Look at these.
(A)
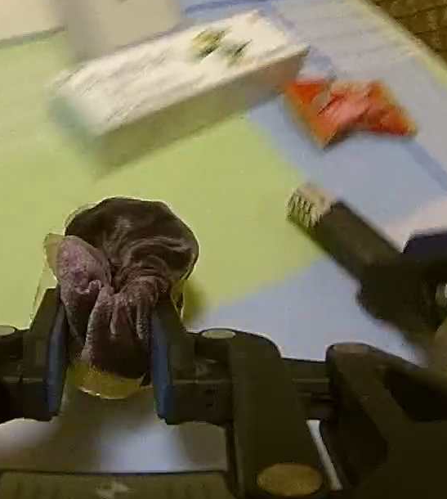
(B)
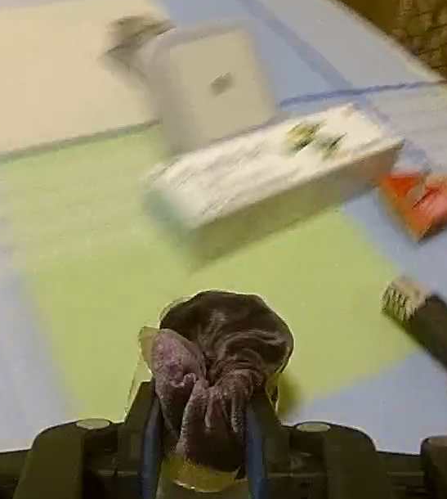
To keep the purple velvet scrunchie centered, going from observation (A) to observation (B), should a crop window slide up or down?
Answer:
down
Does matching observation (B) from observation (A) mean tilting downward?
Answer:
no
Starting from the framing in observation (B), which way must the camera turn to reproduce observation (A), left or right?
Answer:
right
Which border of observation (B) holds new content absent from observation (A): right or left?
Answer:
left
